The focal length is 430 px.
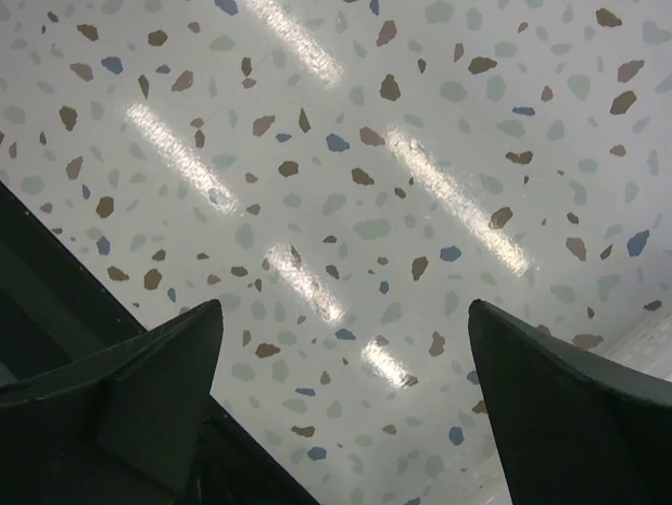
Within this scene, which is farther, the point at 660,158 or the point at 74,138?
the point at 74,138

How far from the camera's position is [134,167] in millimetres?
348

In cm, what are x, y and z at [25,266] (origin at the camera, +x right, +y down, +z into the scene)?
(-26.0, 1.2, 36.2)

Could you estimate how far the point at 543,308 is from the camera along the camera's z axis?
320 millimetres

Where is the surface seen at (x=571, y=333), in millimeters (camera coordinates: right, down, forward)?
(181, 63, 319)

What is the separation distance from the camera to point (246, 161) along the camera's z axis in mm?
338

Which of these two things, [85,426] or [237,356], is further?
[237,356]

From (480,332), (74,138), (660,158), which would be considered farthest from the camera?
(74,138)

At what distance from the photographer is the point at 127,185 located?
350mm

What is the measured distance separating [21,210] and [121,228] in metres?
0.088

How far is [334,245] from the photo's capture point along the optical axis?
0.335 metres

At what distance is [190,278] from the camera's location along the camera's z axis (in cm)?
35.0

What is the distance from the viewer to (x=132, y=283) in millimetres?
356

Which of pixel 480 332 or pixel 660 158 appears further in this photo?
pixel 660 158

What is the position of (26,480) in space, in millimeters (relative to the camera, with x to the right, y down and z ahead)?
(-45, 33, 63)

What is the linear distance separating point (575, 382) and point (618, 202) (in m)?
0.289

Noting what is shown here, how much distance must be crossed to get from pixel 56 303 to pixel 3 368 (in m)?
0.076

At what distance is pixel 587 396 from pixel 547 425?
0.019 m

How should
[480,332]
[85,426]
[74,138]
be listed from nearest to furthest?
[85,426]
[480,332]
[74,138]

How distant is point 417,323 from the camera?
332 mm

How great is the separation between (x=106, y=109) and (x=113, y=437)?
0.336m

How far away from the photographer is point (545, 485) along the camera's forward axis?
0.298 ft

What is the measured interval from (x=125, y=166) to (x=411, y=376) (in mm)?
285
